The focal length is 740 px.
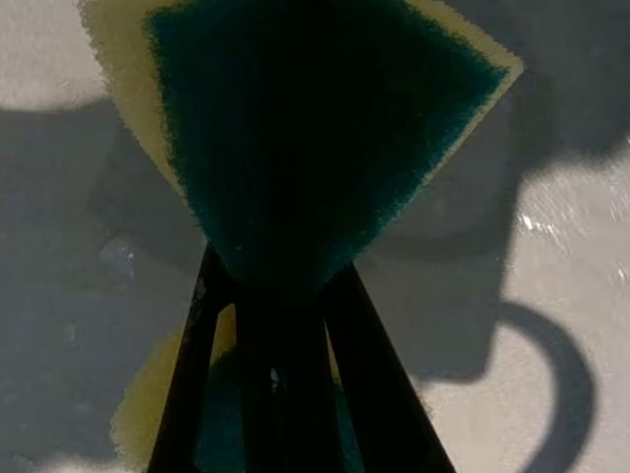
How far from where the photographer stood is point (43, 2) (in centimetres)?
21.1

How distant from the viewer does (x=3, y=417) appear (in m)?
0.27

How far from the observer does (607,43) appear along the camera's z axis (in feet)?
0.68

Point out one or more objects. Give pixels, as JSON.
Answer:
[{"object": "green-and-yellow sponge", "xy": [298, 97]}]

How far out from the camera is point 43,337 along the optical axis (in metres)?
0.26

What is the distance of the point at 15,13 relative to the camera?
21.2cm

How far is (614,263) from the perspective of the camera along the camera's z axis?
224 millimetres

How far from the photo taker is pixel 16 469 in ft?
0.93
